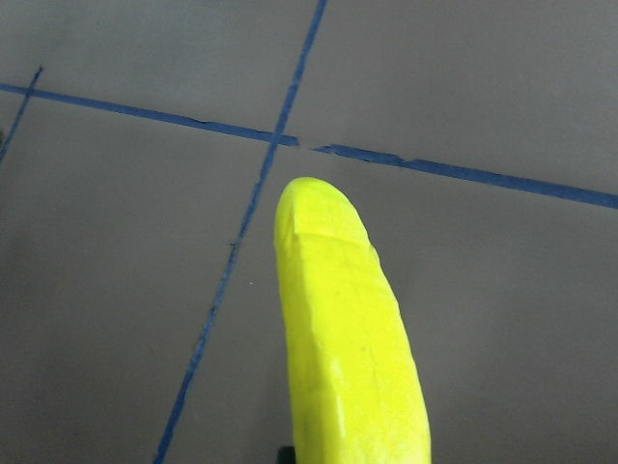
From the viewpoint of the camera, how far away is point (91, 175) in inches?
20.60

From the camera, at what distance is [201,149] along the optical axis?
18.56 inches

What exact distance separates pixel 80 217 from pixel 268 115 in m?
0.252

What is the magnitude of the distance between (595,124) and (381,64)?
7.26 inches

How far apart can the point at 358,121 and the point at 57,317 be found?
38.4 centimetres

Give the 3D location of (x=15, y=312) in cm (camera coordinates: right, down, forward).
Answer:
(-34.0, 9.5, 51.4)

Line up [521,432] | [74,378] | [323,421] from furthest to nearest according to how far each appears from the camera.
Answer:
[74,378] → [521,432] → [323,421]

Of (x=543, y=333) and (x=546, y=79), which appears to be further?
(x=546, y=79)

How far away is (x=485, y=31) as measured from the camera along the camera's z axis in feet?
1.268

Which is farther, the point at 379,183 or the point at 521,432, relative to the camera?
the point at 379,183

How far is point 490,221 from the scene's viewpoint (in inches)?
13.65

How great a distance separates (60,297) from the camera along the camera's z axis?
493 millimetres

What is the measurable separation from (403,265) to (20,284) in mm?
446

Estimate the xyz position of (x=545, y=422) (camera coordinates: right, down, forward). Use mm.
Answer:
(159, 130, 302)

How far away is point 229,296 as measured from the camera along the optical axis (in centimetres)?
41.5

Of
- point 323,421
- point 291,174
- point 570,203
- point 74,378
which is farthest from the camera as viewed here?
point 74,378

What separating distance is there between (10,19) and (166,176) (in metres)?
0.446

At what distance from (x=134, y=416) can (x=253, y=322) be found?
149 millimetres

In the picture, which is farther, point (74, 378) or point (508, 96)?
point (74, 378)

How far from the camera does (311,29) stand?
1.496 ft

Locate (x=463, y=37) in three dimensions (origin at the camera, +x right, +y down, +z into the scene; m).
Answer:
(0.134, -0.170, 0.393)

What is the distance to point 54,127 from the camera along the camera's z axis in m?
0.571

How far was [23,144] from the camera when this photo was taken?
23.03 inches
